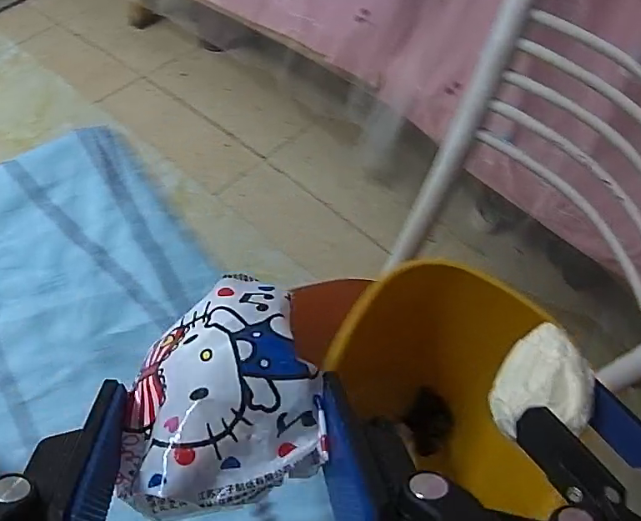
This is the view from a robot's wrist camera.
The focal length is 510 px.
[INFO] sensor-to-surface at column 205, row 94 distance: 143 centimeters.
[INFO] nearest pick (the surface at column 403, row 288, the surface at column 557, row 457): The surface at column 557, row 457.
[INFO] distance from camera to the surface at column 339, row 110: 135 centimeters.
